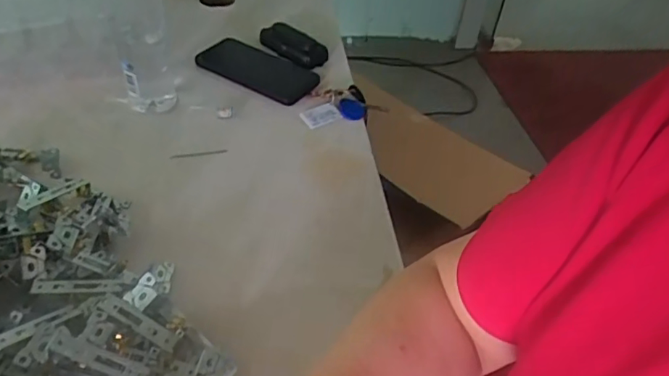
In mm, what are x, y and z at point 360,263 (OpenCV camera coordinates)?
(26, 73, 508)

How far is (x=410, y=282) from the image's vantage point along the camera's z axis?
1.317 ft

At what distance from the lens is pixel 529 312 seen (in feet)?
1.016

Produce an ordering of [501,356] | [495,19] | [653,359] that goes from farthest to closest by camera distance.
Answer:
[495,19] → [501,356] → [653,359]

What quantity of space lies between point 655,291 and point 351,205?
14.36 inches

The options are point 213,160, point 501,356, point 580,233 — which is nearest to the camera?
point 580,233

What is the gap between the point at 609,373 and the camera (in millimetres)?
233

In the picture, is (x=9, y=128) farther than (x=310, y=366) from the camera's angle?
Yes

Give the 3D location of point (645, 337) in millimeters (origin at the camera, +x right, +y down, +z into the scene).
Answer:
(133, 64, 225)

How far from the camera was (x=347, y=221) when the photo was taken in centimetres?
54.6

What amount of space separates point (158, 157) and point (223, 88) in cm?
14.0

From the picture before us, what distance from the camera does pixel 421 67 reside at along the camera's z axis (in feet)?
8.531

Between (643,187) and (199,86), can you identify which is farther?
(199,86)

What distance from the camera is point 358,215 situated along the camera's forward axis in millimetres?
559

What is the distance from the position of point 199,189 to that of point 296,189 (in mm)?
101

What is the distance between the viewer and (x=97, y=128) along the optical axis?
60.0 cm

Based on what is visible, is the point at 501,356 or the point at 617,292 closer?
the point at 617,292

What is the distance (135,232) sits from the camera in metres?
0.480

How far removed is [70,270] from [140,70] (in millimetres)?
262

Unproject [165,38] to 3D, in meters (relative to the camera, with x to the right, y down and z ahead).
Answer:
(-0.195, -0.173, 0.610)

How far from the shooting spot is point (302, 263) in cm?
48.6

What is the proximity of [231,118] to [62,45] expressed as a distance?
0.238 metres

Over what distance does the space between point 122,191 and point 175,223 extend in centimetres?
7.3
